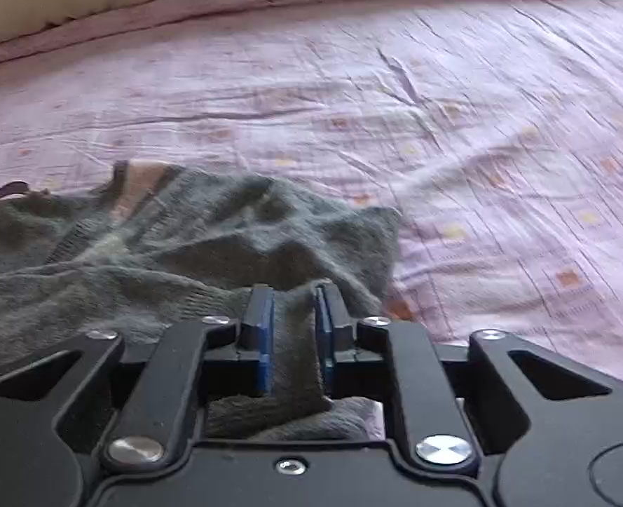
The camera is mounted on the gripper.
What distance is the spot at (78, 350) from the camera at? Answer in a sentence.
In this image, the depth of the spot at (78, 350) is roughly 8.7cm.
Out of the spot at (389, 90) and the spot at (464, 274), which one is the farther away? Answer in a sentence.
Between the spot at (389, 90) and the spot at (464, 274), the one lying at greater depth is the spot at (389, 90).
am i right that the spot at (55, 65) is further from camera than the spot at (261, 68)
yes
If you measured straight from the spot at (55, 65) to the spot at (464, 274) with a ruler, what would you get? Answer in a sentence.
The Euclidean distance from the spot at (55, 65) to the spot at (464, 274) measures 53.2cm.
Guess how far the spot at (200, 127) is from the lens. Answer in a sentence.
In this image, the depth of the spot at (200, 127) is roughly 37.7cm.
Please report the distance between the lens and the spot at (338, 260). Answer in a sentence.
In camera coordinates, the spot at (338, 260) has a depth of 23.9cm.
